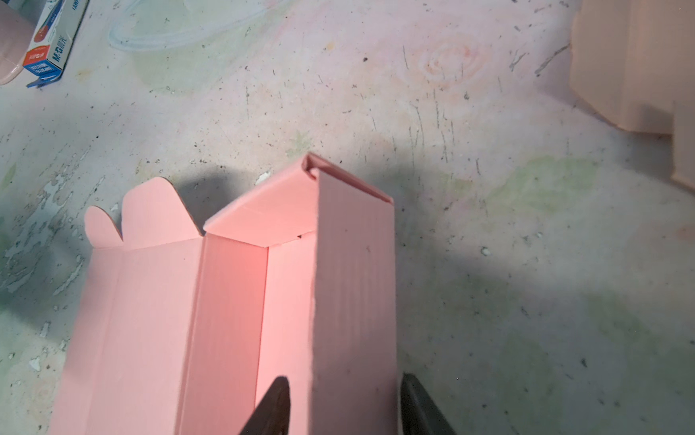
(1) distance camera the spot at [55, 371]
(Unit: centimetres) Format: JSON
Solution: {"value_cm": 20}
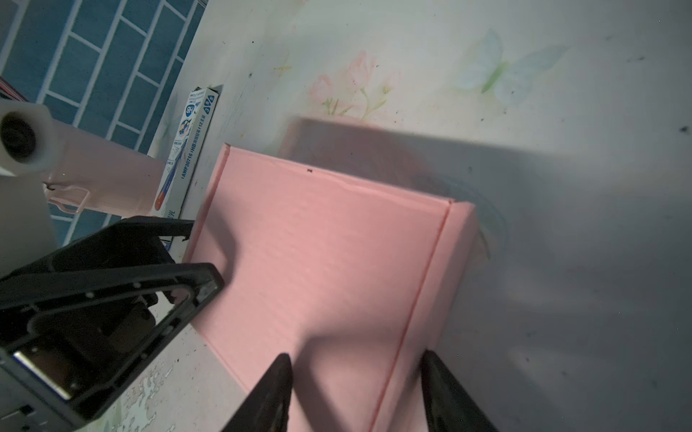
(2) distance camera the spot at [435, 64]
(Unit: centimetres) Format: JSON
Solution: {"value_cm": 15}
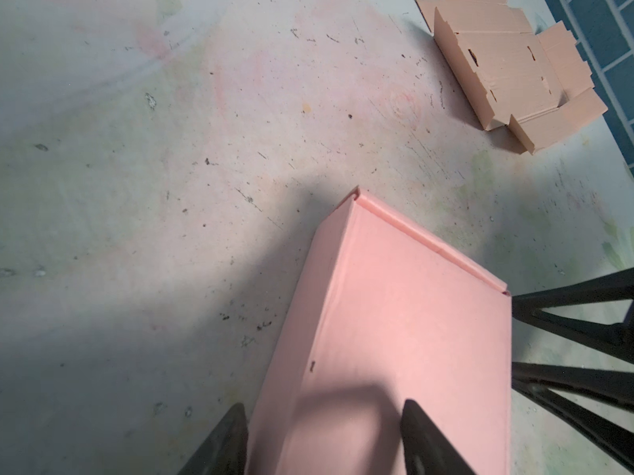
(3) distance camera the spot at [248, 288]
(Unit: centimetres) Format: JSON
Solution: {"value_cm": 13}
